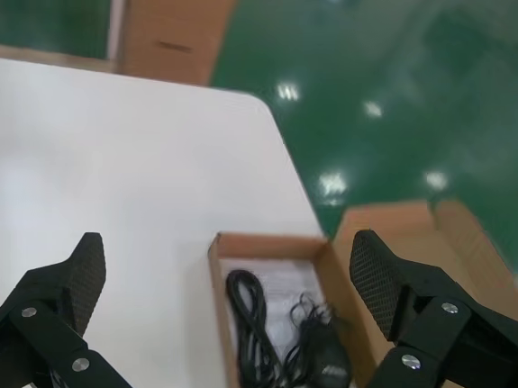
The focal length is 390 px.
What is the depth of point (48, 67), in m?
0.661
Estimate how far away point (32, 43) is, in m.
1.719
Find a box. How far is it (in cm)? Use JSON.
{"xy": [173, 35], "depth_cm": 109.1}
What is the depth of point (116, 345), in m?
0.425
